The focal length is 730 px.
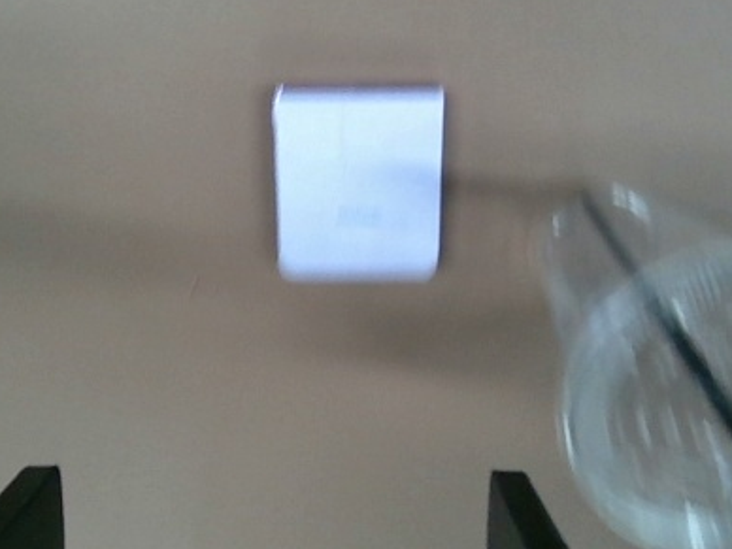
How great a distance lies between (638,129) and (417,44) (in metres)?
0.11

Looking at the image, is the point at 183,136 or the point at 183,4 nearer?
the point at 183,4

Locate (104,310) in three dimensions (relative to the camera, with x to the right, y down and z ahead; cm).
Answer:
(-13.3, 1.8, 36.7)

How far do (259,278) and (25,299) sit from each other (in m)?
0.12

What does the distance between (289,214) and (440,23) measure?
0.356 feet

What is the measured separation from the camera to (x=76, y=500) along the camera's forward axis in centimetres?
41.1

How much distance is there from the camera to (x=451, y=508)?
40.8cm

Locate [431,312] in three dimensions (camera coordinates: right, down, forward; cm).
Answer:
(3.2, 1.8, 36.6)

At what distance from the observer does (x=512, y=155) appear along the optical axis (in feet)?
1.10

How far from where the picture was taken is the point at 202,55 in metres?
0.32

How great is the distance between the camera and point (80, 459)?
40.0 centimetres

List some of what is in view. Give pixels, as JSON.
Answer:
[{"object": "clear glass", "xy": [666, 429]}]

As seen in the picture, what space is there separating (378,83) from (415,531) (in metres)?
0.24

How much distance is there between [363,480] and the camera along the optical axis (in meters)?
0.40

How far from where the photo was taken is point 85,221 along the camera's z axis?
0.35m

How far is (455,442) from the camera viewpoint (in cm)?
39.3

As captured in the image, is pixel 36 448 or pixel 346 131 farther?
pixel 36 448

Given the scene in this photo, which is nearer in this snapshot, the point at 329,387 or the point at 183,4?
the point at 183,4
